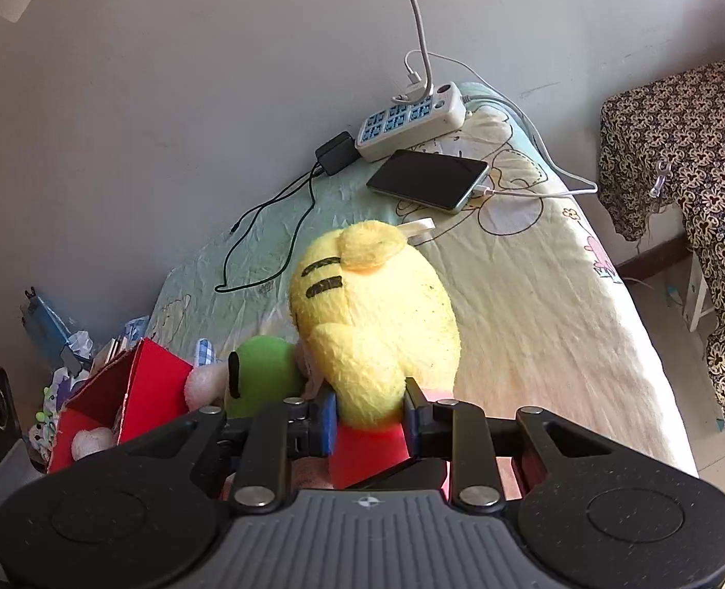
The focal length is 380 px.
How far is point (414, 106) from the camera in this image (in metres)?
0.511

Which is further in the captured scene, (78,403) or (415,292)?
(78,403)

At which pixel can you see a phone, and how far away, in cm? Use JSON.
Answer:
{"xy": [426, 180], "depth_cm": 43.3}

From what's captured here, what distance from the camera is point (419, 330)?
14.1 centimetres

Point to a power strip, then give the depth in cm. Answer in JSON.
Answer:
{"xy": [410, 121], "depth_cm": 49.1}

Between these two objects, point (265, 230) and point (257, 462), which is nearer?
point (257, 462)

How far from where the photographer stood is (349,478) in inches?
5.05

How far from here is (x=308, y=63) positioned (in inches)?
20.69

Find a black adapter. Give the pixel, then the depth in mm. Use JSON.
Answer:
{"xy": [335, 151], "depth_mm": 579}

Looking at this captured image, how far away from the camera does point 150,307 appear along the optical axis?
0.925 meters

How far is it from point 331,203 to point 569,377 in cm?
42.1

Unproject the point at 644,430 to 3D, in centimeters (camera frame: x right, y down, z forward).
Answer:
(17.5, 8.5, 18.0)

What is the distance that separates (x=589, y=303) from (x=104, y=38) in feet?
2.535

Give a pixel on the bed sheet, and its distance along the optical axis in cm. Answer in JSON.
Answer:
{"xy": [524, 317], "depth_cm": 28.0}

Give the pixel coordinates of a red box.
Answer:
(121, 404)

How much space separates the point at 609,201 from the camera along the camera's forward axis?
0.686 m

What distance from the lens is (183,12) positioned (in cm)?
43.2

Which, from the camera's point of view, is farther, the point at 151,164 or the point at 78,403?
the point at 151,164

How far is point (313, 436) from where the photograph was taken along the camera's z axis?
0.316 feet

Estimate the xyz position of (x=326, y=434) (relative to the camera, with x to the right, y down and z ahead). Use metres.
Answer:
(-0.010, 0.038, 0.099)

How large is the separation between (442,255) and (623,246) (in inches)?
30.87
